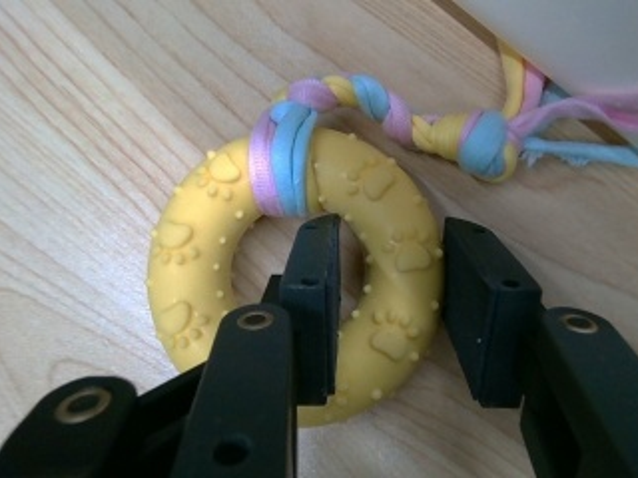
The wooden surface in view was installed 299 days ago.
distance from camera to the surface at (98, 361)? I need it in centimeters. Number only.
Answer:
11.8
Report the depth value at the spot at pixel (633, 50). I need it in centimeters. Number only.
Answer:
8.0
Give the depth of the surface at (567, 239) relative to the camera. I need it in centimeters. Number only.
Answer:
10.6
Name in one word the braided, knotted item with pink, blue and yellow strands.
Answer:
Rope
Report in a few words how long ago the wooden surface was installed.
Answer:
299 days ago
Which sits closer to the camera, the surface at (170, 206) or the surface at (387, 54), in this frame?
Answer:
surface at (170, 206)
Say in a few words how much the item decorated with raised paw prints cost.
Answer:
Can't tell from the photo.
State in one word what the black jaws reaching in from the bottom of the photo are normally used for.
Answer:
Gripping
